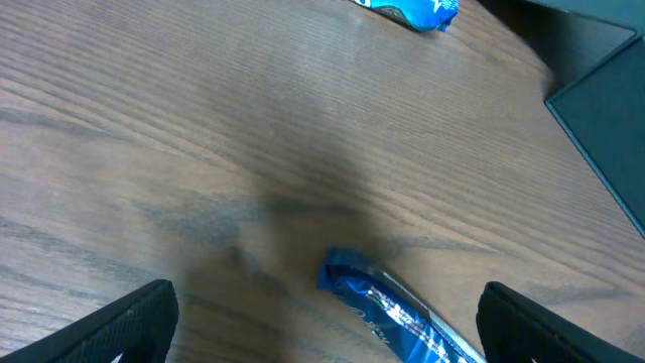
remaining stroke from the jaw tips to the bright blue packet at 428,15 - 23 cm
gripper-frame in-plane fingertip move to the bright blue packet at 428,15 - right: 9 cm / up: 8 cm
